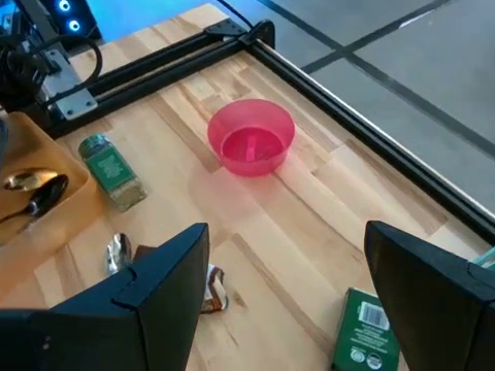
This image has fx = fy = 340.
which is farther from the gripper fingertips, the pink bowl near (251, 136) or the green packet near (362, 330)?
pink bowl
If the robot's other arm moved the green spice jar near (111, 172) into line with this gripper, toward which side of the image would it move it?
right
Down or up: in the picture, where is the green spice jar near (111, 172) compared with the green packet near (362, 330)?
up
